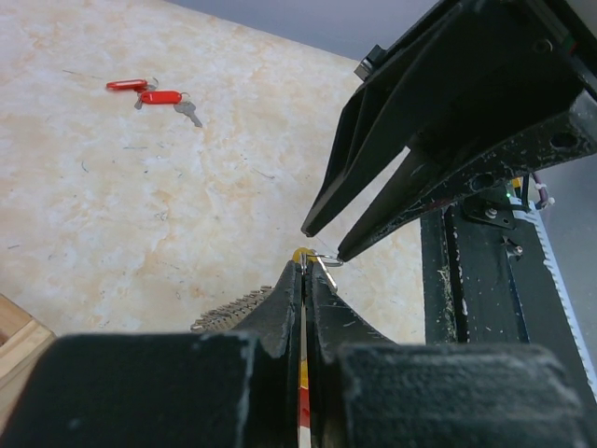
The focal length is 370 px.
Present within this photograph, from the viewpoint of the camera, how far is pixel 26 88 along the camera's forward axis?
1.361 feet

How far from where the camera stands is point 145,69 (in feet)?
1.610

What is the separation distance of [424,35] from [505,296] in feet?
1.068

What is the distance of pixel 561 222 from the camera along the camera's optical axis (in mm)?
479

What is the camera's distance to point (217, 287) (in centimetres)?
31.4

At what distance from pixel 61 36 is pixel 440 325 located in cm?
60.5

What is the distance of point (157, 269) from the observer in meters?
0.312

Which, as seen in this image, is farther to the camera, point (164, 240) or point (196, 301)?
point (164, 240)

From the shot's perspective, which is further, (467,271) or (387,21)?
(387,21)

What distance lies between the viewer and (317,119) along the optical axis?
1.671 feet

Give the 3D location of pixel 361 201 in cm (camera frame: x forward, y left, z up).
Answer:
(42.4, -6.8, 2.7)

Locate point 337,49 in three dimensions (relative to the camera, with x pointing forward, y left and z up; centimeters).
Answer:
(68.8, -6.4, 33.1)

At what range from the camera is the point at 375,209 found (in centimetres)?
19.2

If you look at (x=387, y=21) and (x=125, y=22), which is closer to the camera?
(x=125, y=22)

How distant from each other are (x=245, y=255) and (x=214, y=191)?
84 mm

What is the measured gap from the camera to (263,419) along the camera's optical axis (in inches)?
1.95

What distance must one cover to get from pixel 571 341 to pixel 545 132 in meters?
0.325
